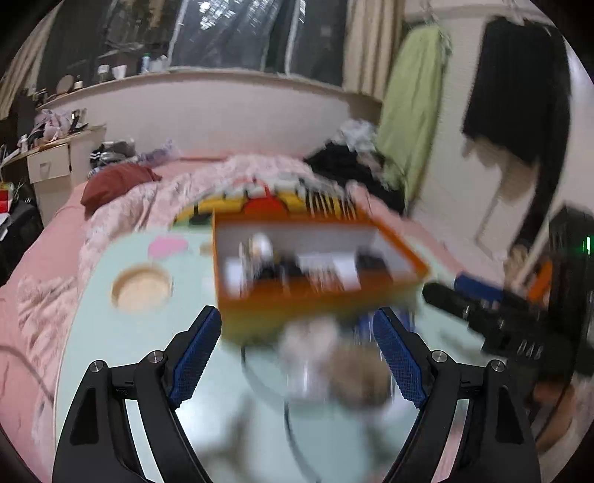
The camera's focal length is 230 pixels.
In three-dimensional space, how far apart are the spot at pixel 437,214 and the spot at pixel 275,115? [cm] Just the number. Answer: 107.0
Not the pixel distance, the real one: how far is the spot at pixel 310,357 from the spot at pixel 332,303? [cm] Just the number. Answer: 4.7
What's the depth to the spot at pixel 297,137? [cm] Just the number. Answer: 130.9
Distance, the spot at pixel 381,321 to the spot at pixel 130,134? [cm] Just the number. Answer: 148.8
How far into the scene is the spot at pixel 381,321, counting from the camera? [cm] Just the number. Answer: 9.9
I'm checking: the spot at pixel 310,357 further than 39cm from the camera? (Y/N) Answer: N
